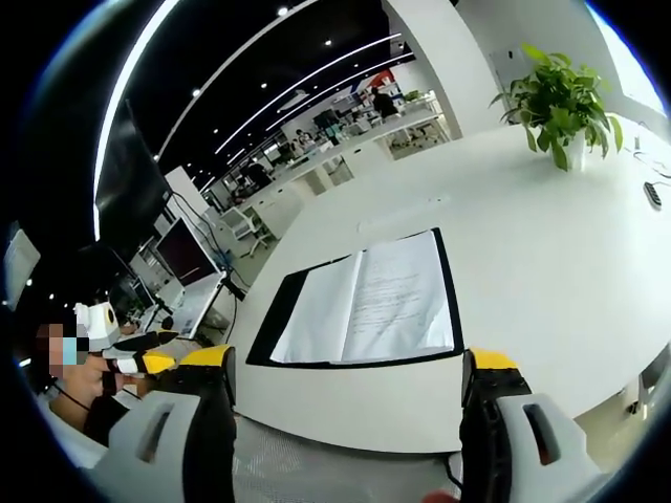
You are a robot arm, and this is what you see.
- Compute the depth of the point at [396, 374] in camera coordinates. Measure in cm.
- 28.8 centimeters
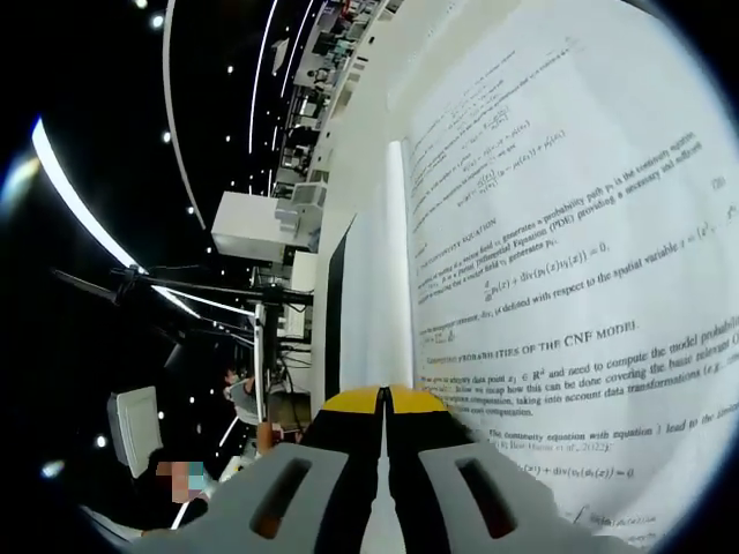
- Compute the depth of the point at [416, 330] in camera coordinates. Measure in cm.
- 12.0 centimeters
